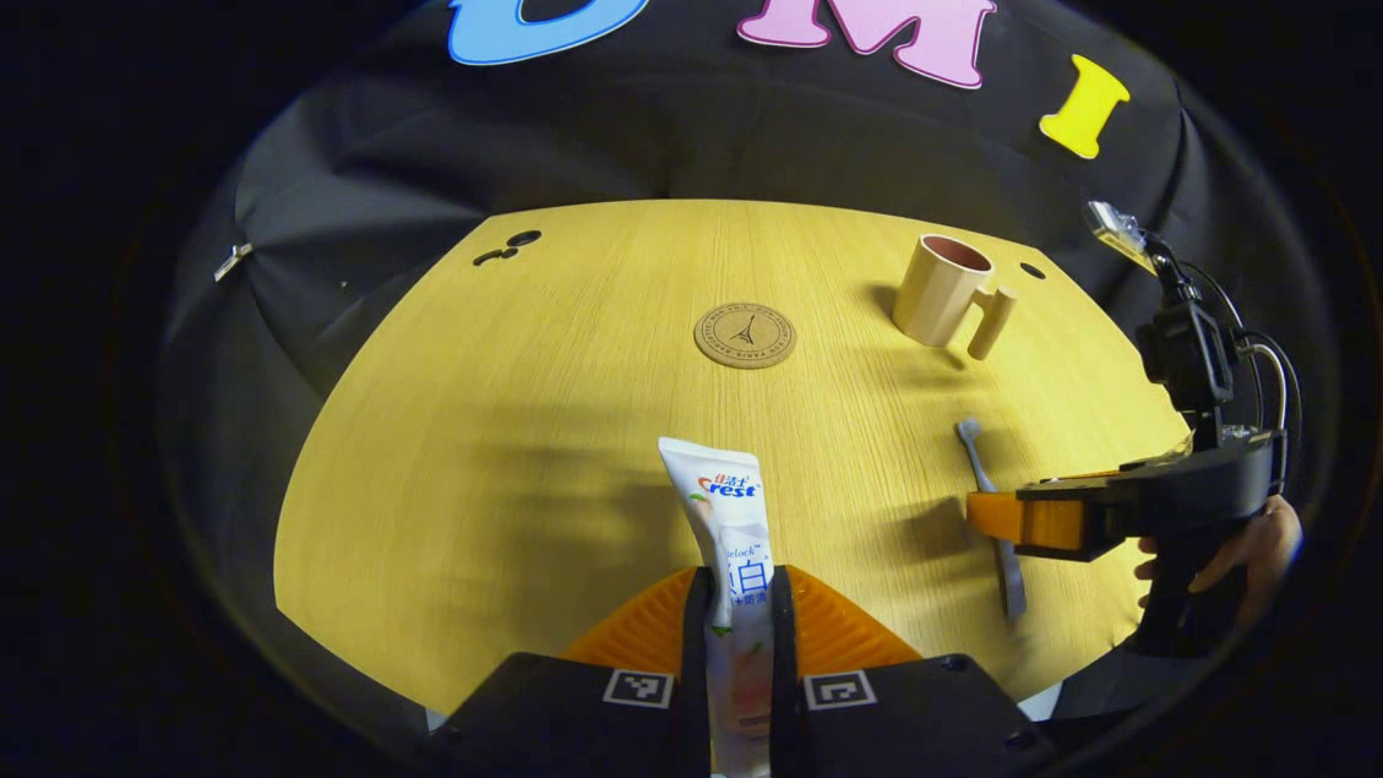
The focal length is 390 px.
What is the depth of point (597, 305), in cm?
35.4
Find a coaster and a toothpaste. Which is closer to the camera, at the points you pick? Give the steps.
Coaster: pixel (746, 336), depth ≈ 33.9 cm
Toothpaste: pixel (731, 564), depth ≈ 12.1 cm
Depths: 12.1 < 33.9
Closer to the camera: toothpaste
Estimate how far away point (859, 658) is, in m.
0.074
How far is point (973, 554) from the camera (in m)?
0.212
